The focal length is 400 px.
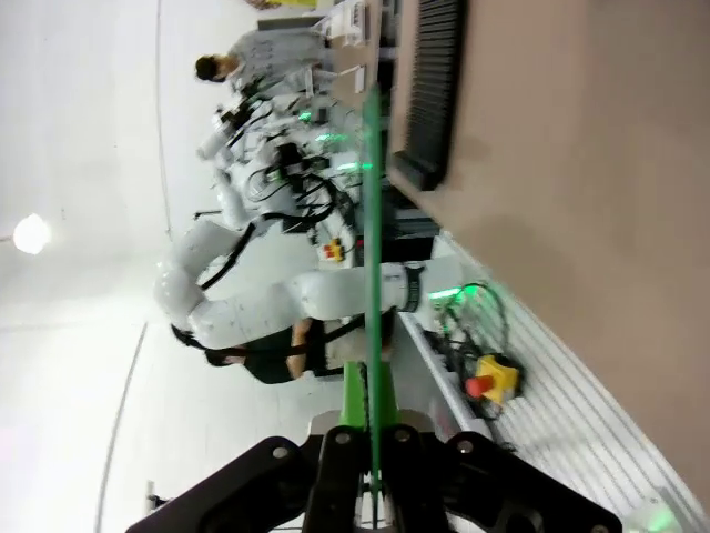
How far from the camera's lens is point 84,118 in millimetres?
3966

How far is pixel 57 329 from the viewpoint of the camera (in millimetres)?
3538

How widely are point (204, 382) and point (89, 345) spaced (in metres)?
1.426

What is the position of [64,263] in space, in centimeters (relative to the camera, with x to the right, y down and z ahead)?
(-420.8, -15.9, 468.5)

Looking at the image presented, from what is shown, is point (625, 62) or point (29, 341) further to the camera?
point (29, 341)

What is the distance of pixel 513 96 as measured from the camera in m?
0.473

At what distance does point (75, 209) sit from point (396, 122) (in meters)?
5.348

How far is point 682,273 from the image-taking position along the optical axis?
25.6 centimetres

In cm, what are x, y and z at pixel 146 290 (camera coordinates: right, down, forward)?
(-254.5, 19.0, 439.5)

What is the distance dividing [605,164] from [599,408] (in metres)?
0.393

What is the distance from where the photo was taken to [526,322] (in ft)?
2.372

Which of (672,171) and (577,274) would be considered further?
(577,274)

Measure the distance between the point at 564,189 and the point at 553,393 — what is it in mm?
407

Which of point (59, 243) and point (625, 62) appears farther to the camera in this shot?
point (59, 243)

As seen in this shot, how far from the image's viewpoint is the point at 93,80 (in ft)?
12.382

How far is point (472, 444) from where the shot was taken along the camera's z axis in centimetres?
9.9

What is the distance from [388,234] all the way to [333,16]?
1407 mm

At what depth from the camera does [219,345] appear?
2.813ft

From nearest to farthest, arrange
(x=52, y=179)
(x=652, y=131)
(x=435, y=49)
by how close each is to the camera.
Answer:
(x=652, y=131) < (x=435, y=49) < (x=52, y=179)

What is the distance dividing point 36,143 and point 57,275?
183.6cm

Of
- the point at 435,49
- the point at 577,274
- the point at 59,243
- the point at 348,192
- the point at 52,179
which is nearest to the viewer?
the point at 577,274

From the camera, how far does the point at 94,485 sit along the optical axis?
2.205 metres

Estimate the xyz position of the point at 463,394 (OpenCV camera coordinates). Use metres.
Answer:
(0.265, 0.298, 0.939)
